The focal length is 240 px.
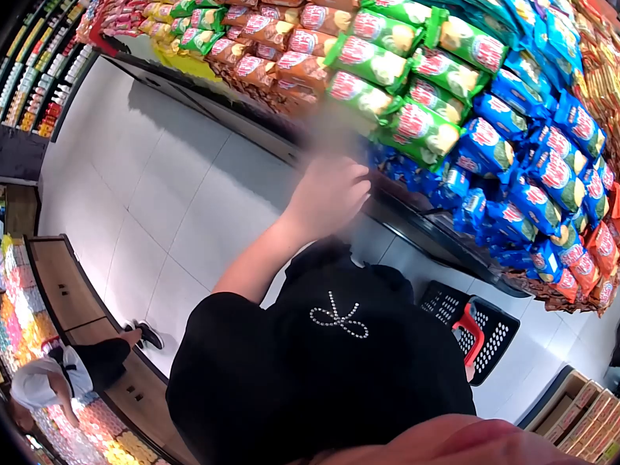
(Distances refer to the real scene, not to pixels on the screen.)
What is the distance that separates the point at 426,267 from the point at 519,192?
3.695 feet

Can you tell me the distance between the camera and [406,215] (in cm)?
130.9

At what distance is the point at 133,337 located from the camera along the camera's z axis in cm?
158.6

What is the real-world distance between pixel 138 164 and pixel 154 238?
2.221ft

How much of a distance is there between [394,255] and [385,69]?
1.206m

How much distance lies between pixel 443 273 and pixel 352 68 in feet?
4.311

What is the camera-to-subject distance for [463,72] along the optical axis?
0.208m

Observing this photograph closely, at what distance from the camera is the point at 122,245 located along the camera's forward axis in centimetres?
171.5

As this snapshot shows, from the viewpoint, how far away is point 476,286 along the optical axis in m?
1.202

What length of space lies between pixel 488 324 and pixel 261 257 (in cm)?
128.7

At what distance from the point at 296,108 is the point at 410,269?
3.705 ft

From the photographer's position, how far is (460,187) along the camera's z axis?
0.345 metres

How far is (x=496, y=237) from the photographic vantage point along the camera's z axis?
0.355m

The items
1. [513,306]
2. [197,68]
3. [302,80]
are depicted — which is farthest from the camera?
[513,306]

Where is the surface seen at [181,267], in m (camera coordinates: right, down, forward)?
(-0.955, 0.260, 1.602)

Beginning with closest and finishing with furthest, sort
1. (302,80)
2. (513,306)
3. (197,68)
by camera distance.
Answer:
(302,80) → (197,68) → (513,306)

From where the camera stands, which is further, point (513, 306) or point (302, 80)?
point (513, 306)

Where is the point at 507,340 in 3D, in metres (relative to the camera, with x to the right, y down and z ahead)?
(0.917, 0.527, 0.775)

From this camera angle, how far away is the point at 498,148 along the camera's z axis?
25.7cm

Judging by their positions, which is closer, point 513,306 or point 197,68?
point 197,68

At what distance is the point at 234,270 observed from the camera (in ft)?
1.130

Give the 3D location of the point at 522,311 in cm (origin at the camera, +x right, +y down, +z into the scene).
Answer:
(158.4, 61.9, 122.3)
